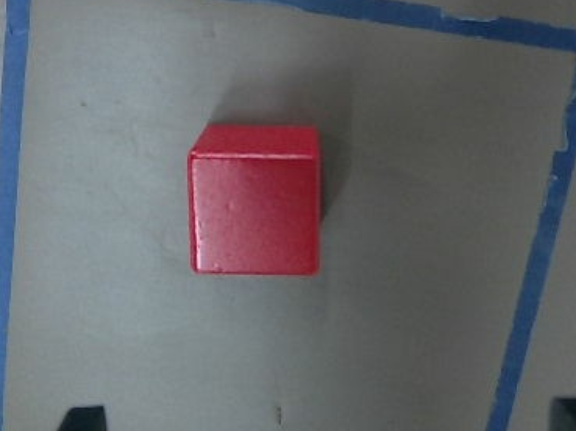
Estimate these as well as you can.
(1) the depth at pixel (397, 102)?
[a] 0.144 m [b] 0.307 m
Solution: b
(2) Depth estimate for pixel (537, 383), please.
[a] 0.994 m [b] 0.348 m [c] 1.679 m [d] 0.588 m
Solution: b
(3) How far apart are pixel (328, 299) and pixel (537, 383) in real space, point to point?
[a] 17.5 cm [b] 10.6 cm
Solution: b
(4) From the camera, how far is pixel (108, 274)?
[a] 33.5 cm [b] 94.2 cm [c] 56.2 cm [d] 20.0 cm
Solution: a
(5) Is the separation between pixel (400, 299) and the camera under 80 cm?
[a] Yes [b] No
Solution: a
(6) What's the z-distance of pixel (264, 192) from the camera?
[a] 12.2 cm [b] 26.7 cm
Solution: b
